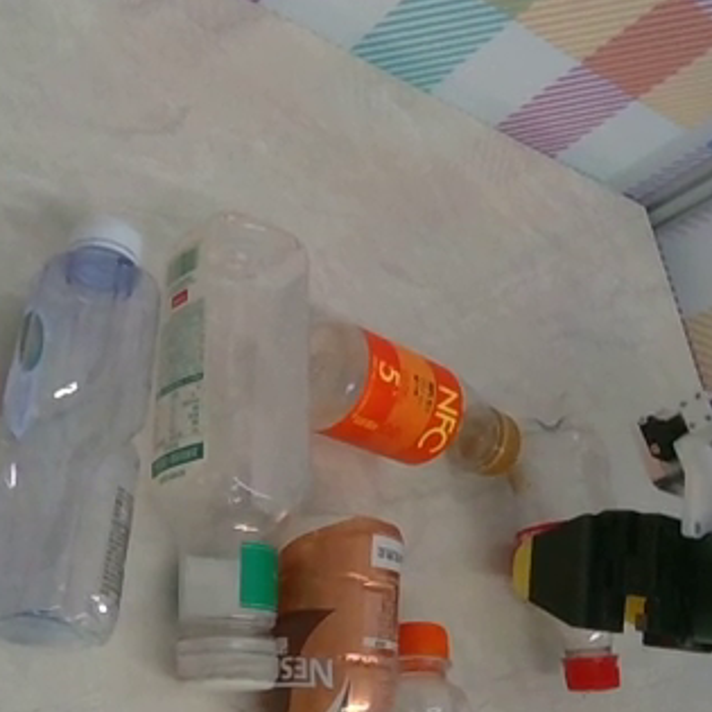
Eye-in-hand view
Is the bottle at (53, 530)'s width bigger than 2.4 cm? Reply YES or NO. YES
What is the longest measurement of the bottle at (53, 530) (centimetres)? 18.0 cm
